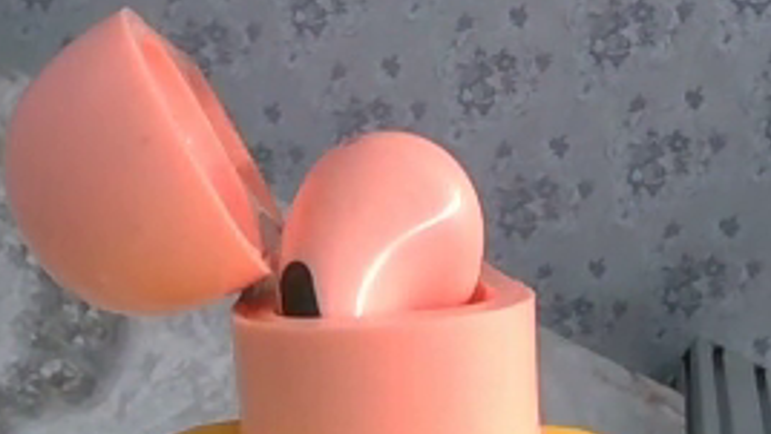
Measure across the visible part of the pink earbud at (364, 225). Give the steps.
Physical size ≈ 1.4 cm
Edge pixels: (286, 225), (481, 225)
Apparent size = 481 - 286 = 195 px
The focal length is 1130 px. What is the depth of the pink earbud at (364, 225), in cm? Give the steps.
Distance = focal length × physical size / apparent size = 1130 × 1.4 / 195 = 8.1 cm
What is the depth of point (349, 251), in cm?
7.6
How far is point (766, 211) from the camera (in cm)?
69.0
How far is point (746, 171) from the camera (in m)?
0.684
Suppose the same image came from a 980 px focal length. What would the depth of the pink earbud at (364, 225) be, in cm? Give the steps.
Distance = focal length × physical size / apparent size = 980 × 1.4 / 195 = 7.0 cm
